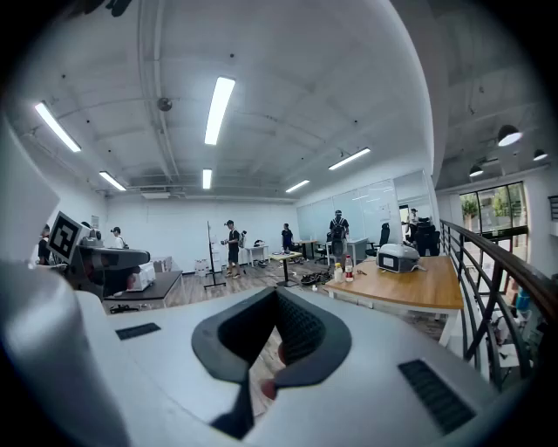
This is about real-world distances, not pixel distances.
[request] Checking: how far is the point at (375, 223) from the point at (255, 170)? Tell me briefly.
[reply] About 14.4 ft apart.
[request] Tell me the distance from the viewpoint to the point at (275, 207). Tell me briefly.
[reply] 20.7 ft or so.
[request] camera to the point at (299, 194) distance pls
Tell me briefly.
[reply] Close to 21.1 ft.
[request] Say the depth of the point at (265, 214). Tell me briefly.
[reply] Looks like 19.7 ft.
